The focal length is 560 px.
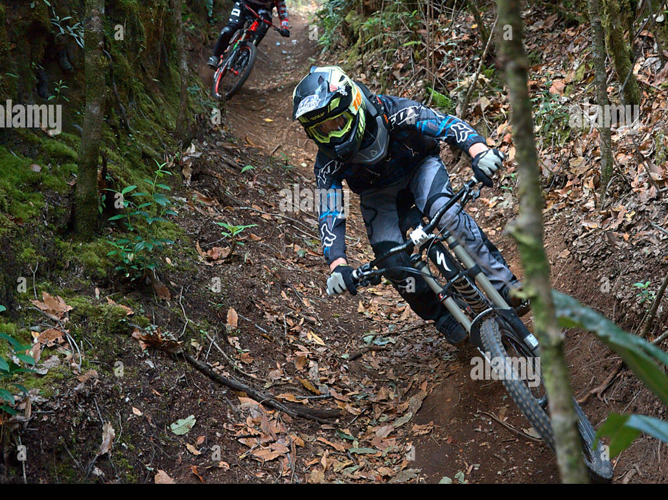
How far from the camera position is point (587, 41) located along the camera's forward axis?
7.25 metres

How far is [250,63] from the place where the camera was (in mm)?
10096

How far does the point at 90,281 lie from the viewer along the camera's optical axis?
3.98 metres

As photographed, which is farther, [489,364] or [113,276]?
[113,276]

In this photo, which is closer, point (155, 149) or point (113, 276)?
point (113, 276)

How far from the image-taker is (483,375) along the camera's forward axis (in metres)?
4.53

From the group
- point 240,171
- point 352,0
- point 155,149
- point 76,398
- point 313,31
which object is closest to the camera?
point 76,398

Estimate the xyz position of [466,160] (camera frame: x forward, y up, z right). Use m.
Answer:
(7.94, 1.26, 1.87)

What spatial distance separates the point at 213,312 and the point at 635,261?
3.31 metres

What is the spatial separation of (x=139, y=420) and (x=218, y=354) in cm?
103

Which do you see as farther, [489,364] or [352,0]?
[352,0]

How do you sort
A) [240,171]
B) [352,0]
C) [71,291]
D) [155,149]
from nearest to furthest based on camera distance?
[71,291]
[155,149]
[240,171]
[352,0]

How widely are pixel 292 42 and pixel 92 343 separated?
49.6ft

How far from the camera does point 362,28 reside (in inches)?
463

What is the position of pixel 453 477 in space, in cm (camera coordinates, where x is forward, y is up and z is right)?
(387, -153, 81)

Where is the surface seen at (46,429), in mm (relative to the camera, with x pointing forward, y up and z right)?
(2860, -923, -1476)

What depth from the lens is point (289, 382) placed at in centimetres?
456

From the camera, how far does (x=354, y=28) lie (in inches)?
486

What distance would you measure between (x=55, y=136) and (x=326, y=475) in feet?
11.4

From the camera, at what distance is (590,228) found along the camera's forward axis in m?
5.13

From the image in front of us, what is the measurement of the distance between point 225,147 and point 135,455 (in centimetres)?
548

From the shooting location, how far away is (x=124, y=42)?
610cm

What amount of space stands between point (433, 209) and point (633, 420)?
317 centimetres
